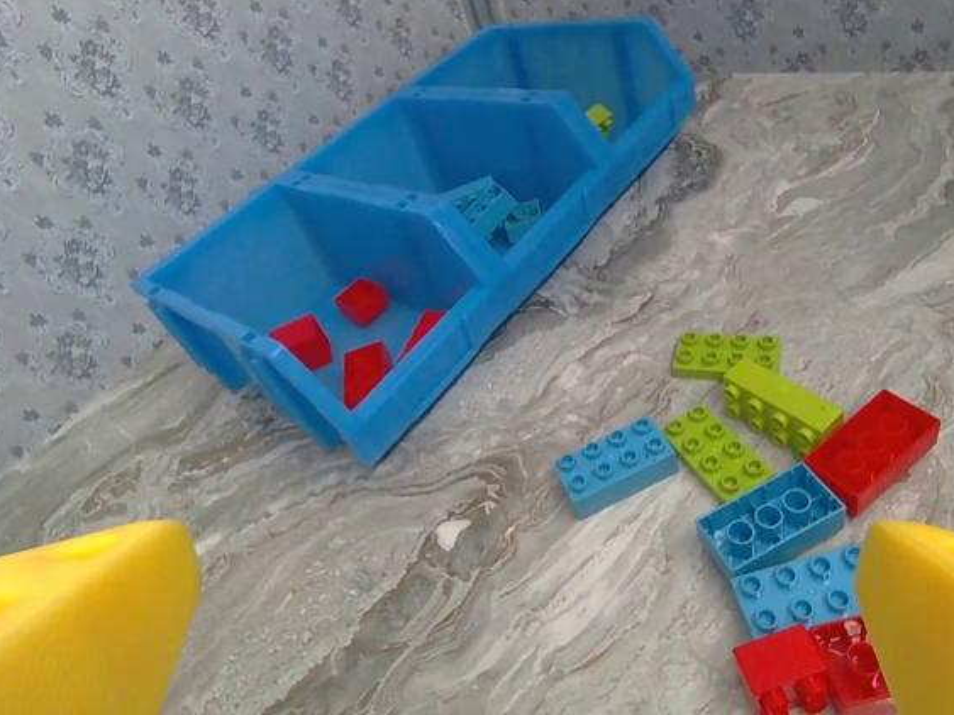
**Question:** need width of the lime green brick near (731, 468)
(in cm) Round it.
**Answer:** 3 cm

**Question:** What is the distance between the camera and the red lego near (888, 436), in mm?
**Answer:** 334 mm

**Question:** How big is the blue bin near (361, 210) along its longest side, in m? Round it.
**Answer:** 0.49 m

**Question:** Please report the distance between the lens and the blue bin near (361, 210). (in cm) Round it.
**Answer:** 51 cm

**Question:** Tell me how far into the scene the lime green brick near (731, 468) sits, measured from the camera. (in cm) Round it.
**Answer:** 36 cm

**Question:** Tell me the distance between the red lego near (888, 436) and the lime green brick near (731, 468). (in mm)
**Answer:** 80 mm

